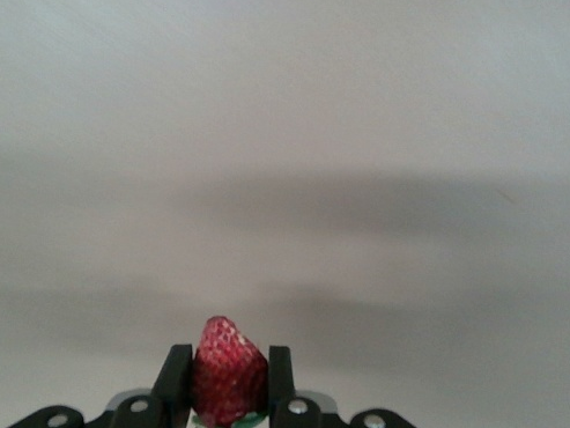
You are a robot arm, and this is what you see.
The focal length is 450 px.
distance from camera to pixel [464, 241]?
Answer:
23.7 centimeters
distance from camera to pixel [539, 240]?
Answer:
23.9 centimeters
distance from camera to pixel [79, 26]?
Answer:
20.4 centimeters
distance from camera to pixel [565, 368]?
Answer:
25.7 centimeters
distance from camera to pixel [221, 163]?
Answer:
22.2 centimeters
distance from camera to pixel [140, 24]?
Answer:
20.5 centimeters
